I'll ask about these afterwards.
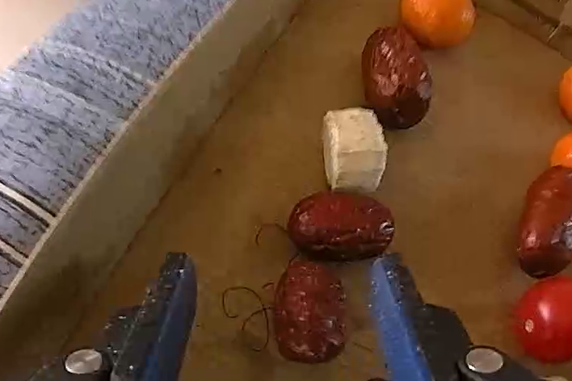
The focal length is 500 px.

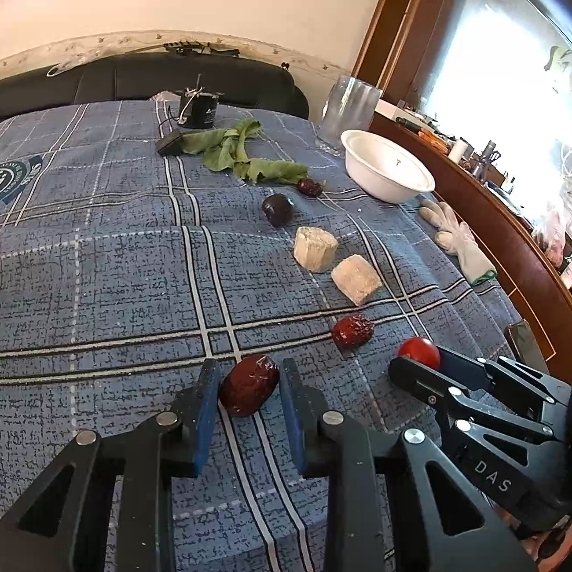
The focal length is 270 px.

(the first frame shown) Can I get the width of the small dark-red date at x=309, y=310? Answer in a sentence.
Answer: My estimate is 2.0 centimeters.
